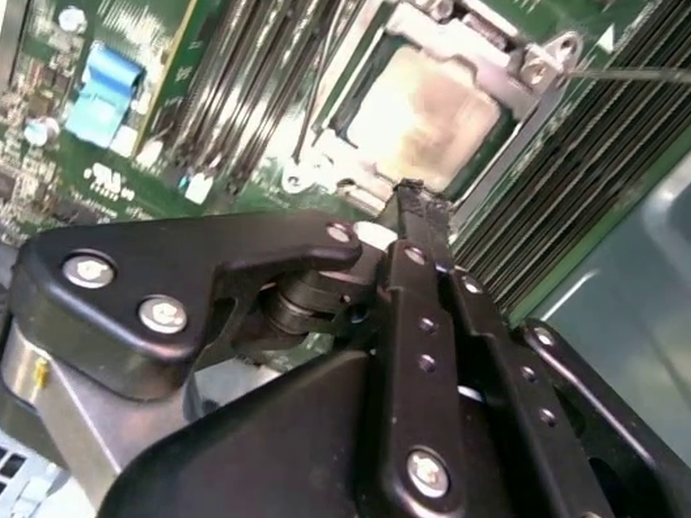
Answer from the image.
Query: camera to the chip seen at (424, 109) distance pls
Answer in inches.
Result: roughly 7.0 in
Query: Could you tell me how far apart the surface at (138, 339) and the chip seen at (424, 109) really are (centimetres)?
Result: roughly 13.9 cm
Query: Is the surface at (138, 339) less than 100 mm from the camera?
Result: yes
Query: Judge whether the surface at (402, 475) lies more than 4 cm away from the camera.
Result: yes
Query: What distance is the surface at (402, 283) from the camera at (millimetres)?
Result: roughly 107 mm
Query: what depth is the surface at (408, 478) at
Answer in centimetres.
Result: roughly 6.0 cm
